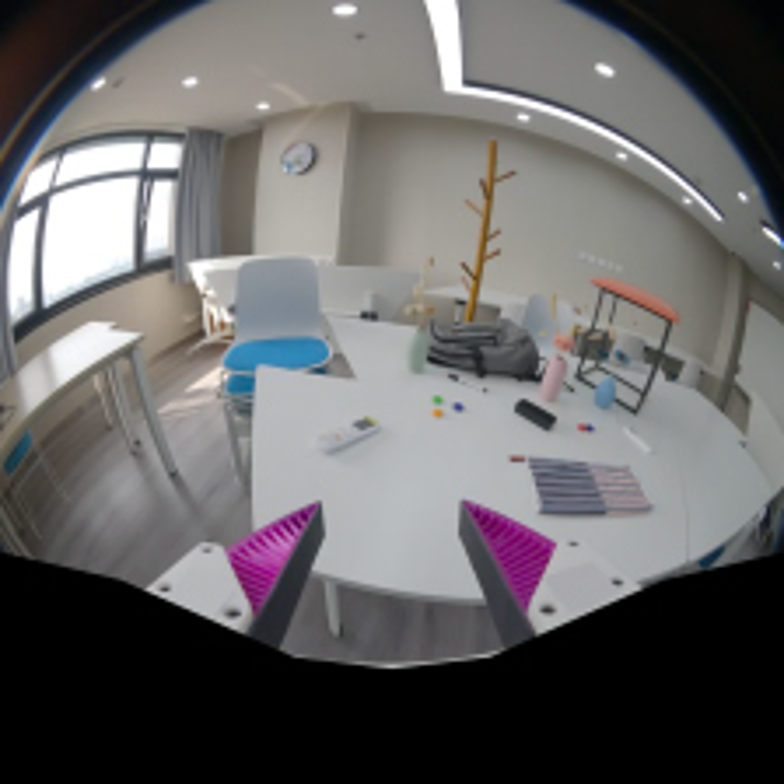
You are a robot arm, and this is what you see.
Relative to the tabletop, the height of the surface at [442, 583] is 0.0 centimeters.
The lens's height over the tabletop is 43.9 centimeters.
